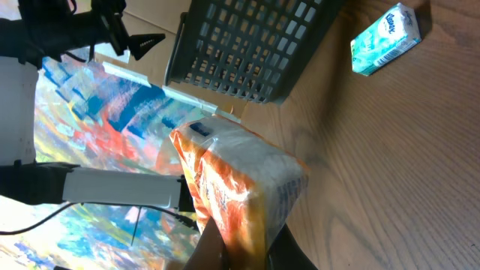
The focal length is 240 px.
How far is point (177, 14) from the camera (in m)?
0.85
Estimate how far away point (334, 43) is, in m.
0.45
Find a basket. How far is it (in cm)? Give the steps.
Position in the image: (247, 41)
Endpoints: (173, 51), (314, 51)
Apparent span = 314 - 173 = 141 px
Actual span ≈ 29.8 cm
Depth = focal length · actual span / apparent span = 240 · 29.8 / 141 = 50.7 cm
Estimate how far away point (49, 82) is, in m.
0.95
